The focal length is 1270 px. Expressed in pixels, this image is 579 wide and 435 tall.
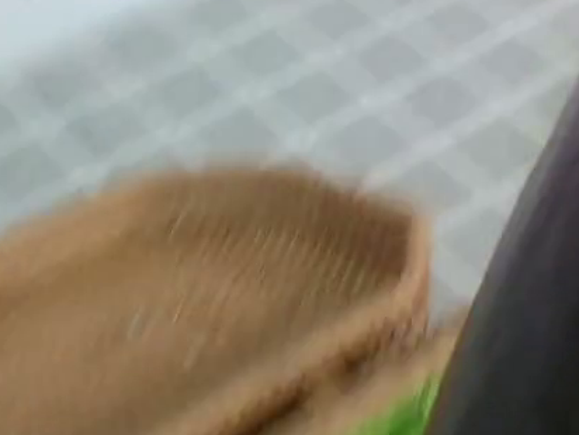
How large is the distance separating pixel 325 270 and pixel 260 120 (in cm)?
13.8

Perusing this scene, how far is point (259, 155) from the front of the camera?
599 millimetres

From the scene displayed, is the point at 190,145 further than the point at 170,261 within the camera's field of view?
Yes

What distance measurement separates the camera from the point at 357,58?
65.5 centimetres

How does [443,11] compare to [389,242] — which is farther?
[443,11]

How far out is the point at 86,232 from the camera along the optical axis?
497mm

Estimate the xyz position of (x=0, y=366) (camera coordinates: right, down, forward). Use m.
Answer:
(-0.105, 0.054, 0.453)

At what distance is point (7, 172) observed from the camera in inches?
22.72

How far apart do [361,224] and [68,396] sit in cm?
13.7

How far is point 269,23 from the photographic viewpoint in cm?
66.9

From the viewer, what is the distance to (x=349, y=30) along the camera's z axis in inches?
26.32

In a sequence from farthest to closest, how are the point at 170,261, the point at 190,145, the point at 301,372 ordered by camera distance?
the point at 190,145 > the point at 170,261 > the point at 301,372

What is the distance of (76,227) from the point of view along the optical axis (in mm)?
496

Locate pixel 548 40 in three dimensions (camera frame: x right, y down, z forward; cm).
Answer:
(13.1, -9.0, 67.5)

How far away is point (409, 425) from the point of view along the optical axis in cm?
40.1

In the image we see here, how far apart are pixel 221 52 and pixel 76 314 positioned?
21.8 centimetres

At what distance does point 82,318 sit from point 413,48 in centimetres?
26.6

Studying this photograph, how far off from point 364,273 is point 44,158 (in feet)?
0.579

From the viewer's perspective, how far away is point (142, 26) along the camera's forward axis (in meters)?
0.660

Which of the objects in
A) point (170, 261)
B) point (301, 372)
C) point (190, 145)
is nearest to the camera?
point (301, 372)

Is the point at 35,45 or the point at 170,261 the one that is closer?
the point at 170,261

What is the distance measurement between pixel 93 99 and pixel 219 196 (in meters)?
0.131

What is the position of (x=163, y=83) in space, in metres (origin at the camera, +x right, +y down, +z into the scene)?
(-0.062, -0.066, 0.630)
